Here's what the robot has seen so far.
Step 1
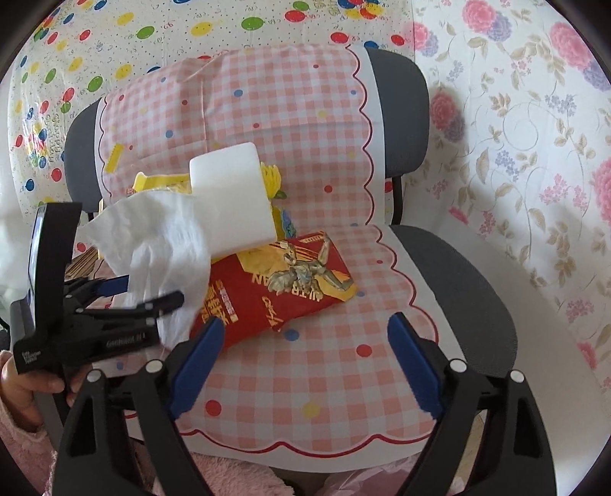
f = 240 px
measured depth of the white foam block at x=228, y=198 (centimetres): 19.1
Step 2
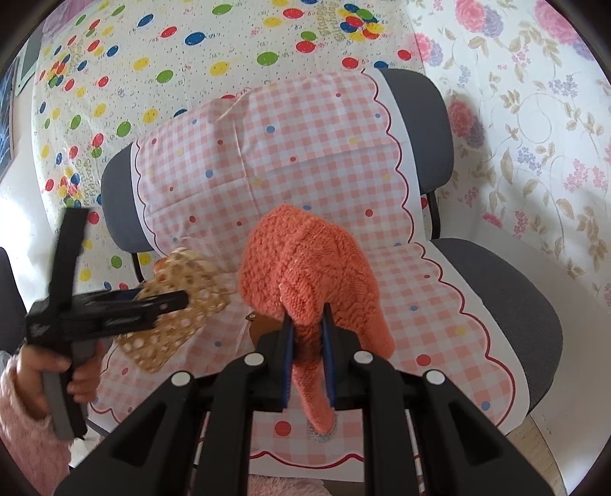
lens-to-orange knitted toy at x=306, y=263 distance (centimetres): 11.3
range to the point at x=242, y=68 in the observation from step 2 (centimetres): 42.9
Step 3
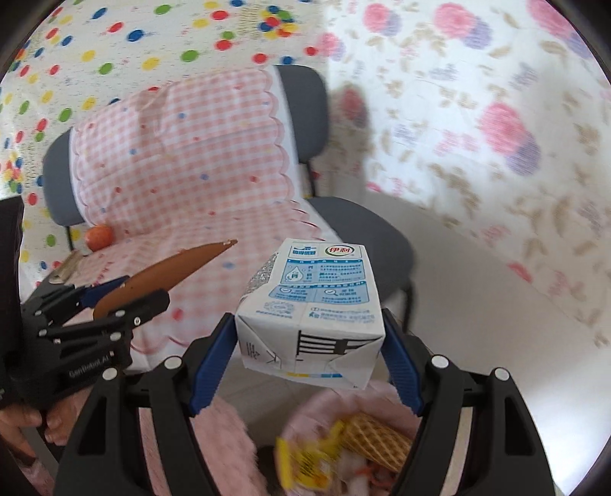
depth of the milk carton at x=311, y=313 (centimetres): 10.5
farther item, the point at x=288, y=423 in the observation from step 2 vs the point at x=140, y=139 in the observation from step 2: point at x=140, y=139 in the observation from step 2
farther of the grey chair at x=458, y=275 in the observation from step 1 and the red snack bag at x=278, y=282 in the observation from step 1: grey chair
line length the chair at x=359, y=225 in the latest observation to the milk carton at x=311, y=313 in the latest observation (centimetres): 31.1
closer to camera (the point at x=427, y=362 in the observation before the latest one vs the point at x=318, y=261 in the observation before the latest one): point at x=318, y=261 in the observation before the latest one
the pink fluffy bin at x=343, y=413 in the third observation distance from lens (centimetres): 37.4
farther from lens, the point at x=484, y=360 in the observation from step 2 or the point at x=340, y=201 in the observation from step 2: point at x=340, y=201 in the observation from step 2
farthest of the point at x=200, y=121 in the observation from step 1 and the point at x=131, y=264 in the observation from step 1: point at x=200, y=121 in the observation from step 1
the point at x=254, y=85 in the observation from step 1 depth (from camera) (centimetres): 31.2
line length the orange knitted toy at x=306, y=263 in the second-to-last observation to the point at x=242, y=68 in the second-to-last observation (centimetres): 59.0
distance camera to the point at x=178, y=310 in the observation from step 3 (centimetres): 25.1
